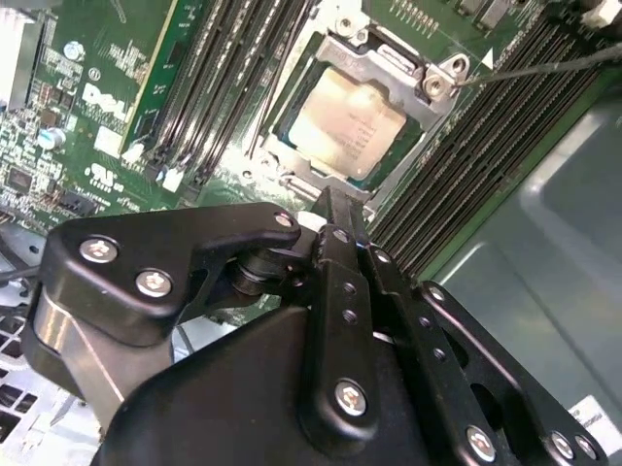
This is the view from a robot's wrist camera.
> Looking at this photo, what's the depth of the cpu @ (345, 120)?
The cpu @ (345, 120) sits about 6.9 inches away.
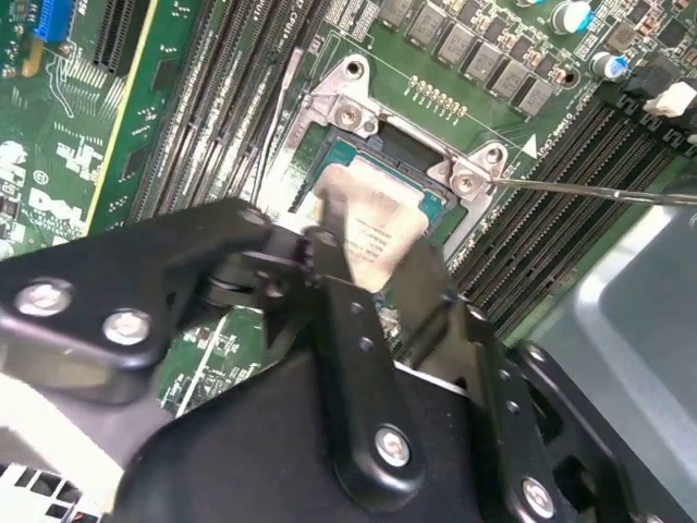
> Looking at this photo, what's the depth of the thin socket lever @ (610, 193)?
The thin socket lever @ (610, 193) sits about 4.2 inches away.
